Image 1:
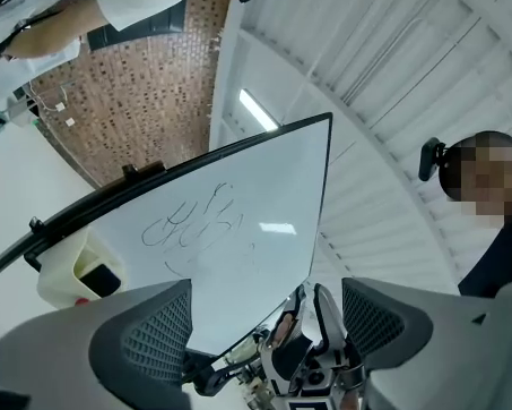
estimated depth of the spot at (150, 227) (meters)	0.3
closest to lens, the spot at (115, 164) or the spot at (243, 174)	spot at (243, 174)
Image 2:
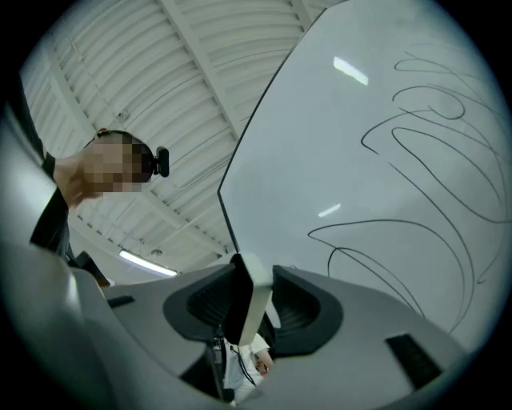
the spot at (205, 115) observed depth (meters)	1.2
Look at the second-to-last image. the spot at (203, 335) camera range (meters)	0.6
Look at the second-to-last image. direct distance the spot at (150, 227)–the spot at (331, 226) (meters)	2.7
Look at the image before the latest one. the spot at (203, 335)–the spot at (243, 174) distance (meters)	0.7
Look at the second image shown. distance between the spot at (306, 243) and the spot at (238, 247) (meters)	0.2
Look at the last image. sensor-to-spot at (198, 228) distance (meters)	2.2
